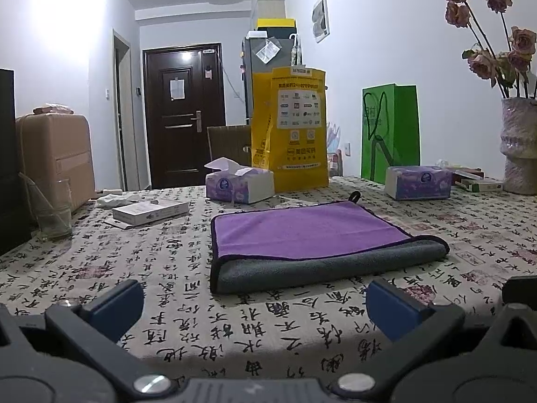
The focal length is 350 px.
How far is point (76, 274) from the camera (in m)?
0.41
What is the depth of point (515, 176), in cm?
69.4
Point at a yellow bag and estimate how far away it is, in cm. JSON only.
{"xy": [287, 122], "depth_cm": 82.0}
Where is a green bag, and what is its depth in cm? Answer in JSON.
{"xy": [388, 107], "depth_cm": 85.8}
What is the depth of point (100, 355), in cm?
6.6
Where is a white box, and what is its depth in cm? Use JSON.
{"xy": [141, 212], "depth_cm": 63.5}
